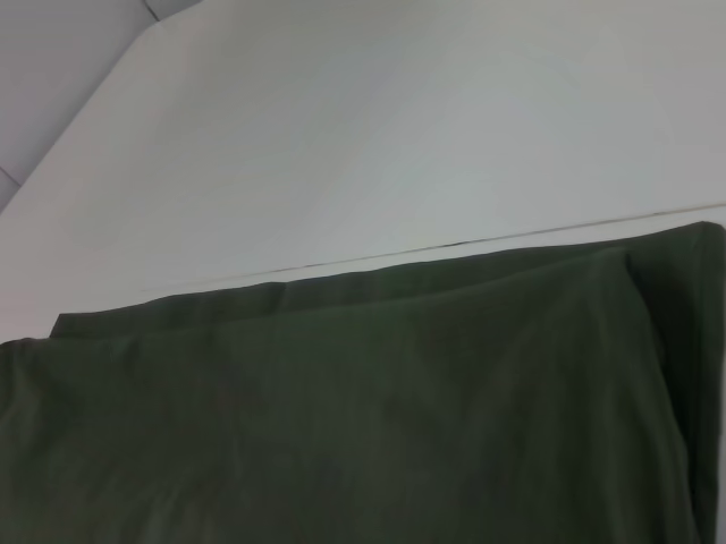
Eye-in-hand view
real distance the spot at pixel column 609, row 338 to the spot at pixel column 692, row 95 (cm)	16.9
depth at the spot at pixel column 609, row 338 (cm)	30.6
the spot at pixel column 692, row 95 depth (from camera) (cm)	38.8
